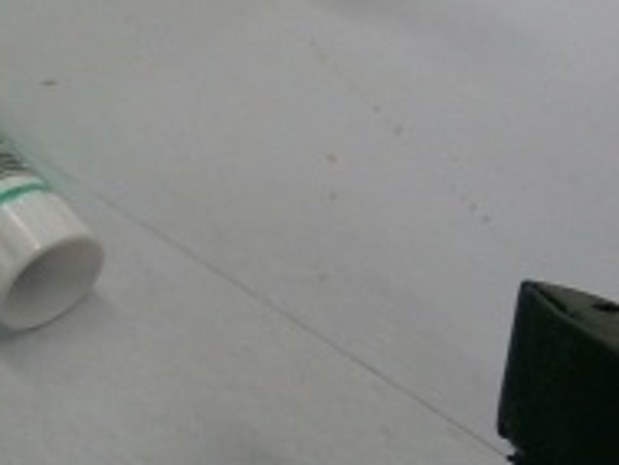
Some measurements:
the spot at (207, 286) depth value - 158 millimetres.
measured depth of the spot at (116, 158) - 177 millimetres.
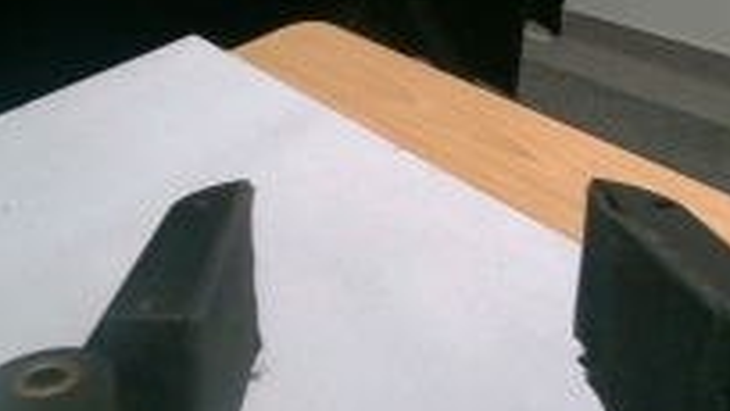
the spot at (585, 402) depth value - 267 millimetres.
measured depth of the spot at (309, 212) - 363 millimetres.
